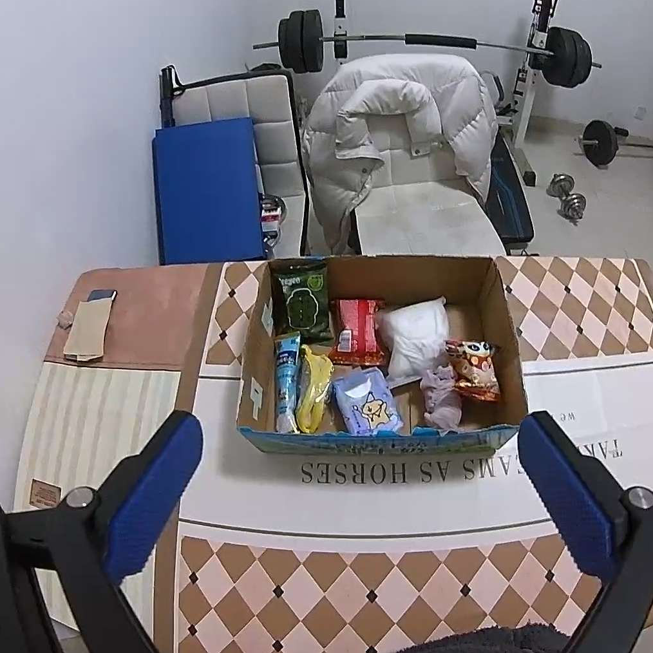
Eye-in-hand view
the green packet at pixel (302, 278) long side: 4.5 in
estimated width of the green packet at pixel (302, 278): 2.5 in
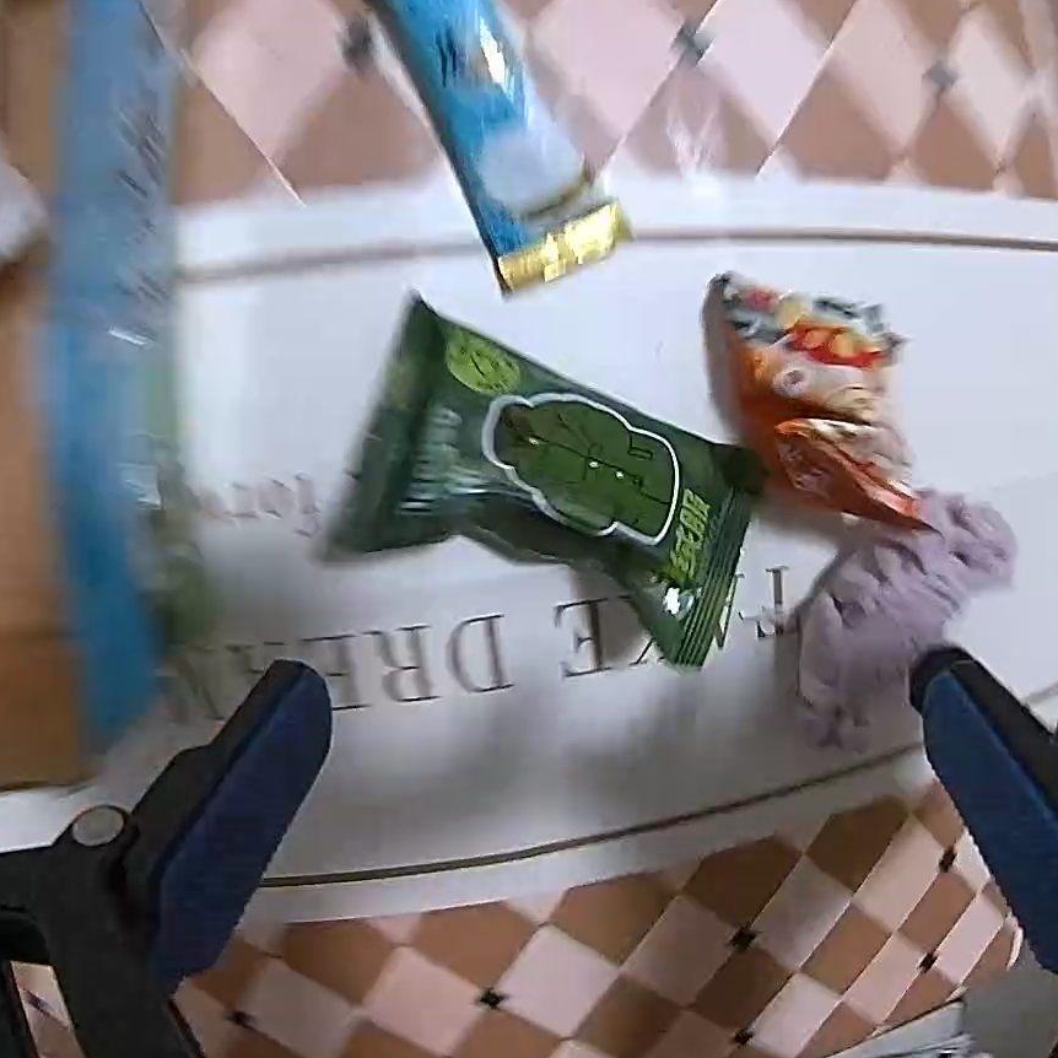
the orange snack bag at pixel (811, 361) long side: 2.6 in
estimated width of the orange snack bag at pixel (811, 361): 1.8 in
